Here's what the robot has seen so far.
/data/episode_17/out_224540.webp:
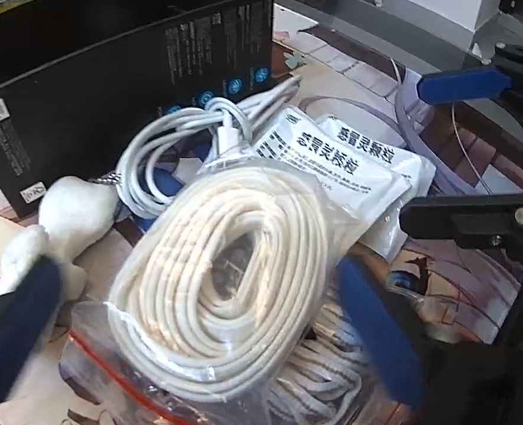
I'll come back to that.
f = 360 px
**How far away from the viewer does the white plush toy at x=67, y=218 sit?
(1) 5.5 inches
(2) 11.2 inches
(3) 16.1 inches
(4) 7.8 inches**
1

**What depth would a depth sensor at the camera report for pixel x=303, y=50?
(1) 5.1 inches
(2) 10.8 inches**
2

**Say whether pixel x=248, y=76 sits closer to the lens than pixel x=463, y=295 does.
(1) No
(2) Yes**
1

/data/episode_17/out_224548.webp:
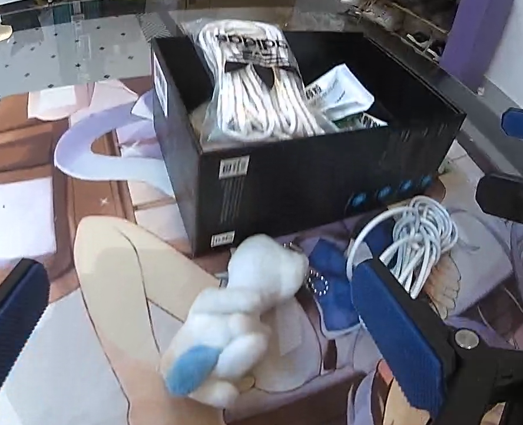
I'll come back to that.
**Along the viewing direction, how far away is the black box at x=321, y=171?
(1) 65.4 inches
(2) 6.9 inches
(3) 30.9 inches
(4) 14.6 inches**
2

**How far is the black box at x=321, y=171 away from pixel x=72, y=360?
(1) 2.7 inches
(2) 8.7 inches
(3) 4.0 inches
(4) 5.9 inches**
4

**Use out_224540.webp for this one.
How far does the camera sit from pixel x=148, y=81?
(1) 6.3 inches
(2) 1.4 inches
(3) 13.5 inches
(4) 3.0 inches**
1

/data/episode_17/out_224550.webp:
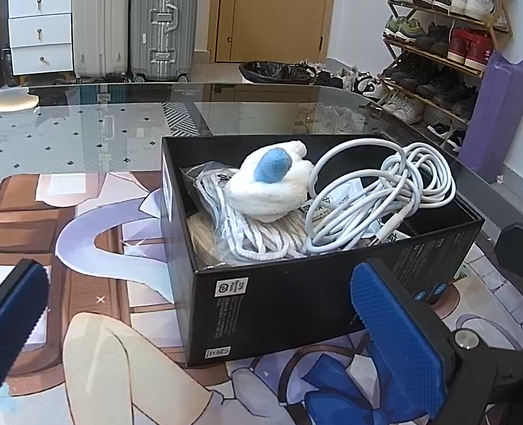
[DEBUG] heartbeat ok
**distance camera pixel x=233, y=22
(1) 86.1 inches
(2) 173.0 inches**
1

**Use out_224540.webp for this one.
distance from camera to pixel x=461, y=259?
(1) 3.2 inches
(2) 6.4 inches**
2

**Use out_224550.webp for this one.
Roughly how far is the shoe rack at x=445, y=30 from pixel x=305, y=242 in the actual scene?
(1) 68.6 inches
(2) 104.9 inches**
1

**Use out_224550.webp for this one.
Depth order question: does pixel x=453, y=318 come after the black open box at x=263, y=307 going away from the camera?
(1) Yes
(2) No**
1

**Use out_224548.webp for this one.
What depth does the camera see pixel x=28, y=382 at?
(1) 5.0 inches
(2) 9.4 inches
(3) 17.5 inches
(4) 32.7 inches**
1

